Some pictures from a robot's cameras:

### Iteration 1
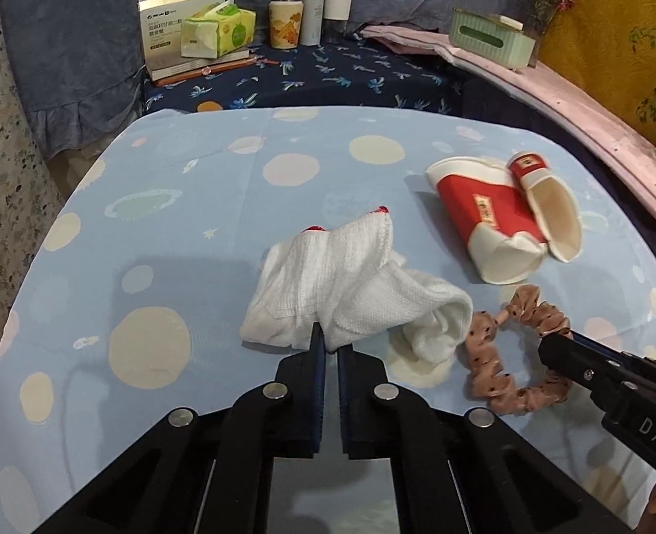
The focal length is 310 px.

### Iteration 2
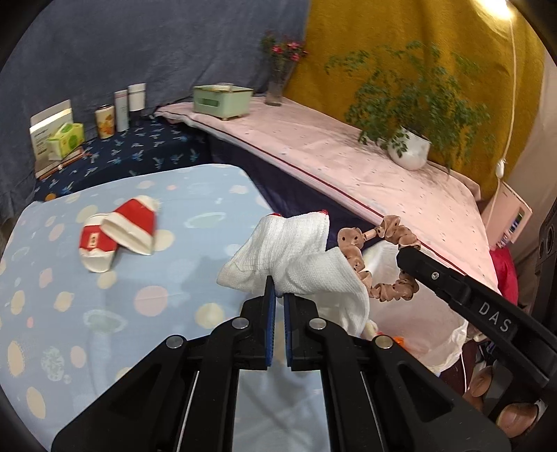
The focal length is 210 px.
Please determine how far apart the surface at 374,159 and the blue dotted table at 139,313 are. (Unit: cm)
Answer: about 74.6 centimetres
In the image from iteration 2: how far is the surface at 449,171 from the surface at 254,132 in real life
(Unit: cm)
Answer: about 66.8 centimetres
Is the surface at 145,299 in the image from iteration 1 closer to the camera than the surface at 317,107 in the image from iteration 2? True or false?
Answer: true
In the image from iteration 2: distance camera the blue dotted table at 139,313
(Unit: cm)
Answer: about 20.6 centimetres
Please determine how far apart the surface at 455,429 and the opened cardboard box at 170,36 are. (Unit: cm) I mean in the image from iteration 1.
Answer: about 78.4 centimetres
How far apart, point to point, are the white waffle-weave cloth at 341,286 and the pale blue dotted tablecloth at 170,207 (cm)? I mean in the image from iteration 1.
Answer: about 16.5 centimetres
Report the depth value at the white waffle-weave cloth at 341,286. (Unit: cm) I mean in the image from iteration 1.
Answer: about 12.4 centimetres
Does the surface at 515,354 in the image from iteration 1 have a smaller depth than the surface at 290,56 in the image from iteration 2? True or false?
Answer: true
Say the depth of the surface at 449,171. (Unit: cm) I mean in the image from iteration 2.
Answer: about 55.1 centimetres
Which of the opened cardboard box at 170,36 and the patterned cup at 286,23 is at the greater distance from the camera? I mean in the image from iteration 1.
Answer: the patterned cup
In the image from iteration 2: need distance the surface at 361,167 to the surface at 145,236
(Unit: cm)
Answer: about 55.7 centimetres
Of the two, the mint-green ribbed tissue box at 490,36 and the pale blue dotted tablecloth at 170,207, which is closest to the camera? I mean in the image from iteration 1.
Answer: the pale blue dotted tablecloth
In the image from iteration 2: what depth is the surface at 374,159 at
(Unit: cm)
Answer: about 65.4 centimetres
